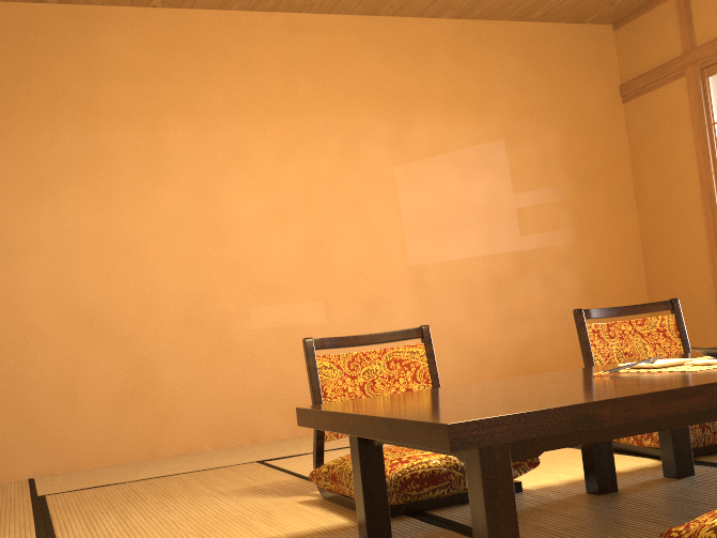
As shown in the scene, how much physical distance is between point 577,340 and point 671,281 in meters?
0.73

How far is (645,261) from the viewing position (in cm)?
634

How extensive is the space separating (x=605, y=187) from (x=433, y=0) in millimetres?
1743

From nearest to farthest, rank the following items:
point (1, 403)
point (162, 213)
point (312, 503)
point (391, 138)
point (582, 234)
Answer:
point (312, 503)
point (1, 403)
point (162, 213)
point (391, 138)
point (582, 234)

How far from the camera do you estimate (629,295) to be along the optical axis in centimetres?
630

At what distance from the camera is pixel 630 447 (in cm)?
339

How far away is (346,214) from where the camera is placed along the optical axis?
569 centimetres

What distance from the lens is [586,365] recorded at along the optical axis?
367cm

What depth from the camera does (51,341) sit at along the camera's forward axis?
16.7 feet

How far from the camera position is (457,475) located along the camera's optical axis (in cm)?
280

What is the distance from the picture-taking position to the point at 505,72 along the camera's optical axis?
616cm

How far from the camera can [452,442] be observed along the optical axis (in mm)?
1678

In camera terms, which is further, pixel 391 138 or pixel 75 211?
pixel 391 138

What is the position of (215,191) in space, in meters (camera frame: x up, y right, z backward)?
(0.44, -0.81, -5.44)

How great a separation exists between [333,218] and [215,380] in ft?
3.82

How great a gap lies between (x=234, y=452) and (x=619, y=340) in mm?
2231

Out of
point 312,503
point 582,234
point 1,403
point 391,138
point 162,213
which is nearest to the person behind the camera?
point 312,503

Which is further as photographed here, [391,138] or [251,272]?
[391,138]

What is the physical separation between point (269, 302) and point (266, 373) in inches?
16.0

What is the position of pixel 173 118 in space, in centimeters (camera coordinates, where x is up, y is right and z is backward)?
(85, -103, -541)

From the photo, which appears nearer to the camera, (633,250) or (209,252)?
(209,252)

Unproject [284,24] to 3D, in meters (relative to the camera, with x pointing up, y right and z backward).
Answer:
(1.46, -0.44, -5.68)

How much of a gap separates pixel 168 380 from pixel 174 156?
48.8 inches
